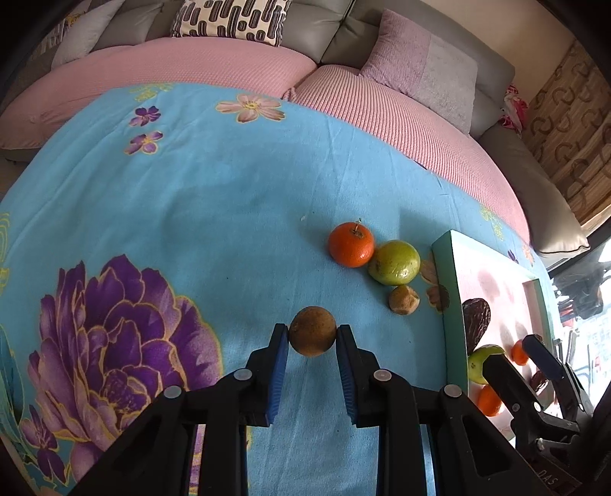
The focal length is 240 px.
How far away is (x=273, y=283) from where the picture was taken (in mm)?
159

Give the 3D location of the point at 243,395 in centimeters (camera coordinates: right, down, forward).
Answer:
(-2.2, 4.2, 6.7)

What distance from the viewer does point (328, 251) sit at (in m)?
0.186

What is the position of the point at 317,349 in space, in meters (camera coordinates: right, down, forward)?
(0.004, 0.039, 0.109)

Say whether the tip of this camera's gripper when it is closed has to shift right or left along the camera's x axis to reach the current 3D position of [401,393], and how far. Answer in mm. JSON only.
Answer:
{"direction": "right", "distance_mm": 29}

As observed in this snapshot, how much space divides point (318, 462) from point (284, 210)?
0.625 feet

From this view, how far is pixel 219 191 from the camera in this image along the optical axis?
0.177 m

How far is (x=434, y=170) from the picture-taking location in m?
0.365

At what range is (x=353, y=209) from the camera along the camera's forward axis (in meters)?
0.216

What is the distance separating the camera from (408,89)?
0.491m

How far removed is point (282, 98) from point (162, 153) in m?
0.295

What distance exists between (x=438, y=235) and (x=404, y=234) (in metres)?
0.058

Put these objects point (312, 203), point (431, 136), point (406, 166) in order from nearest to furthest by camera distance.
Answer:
1. point (312, 203)
2. point (406, 166)
3. point (431, 136)

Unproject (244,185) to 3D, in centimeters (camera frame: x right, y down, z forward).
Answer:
(-5.6, -7.2, 18.7)

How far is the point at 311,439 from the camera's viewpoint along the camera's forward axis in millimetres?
119

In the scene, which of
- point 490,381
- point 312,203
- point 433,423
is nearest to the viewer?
point 433,423

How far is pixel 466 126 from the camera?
53.2cm

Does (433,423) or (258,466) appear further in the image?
(258,466)

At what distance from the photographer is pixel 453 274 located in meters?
0.188

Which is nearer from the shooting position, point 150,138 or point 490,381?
point 490,381

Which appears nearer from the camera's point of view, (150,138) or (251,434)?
(251,434)

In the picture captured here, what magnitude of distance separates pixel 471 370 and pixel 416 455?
0.175 meters

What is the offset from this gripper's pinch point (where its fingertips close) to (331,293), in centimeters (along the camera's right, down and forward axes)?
(1.6, -1.7, 3.9)

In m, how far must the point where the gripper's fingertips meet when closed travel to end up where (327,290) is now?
0.046

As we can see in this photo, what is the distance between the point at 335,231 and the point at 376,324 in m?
0.078

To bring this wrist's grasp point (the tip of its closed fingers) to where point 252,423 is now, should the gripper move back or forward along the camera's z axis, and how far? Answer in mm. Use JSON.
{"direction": "back", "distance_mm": 68}

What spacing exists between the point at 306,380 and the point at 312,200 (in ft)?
0.488
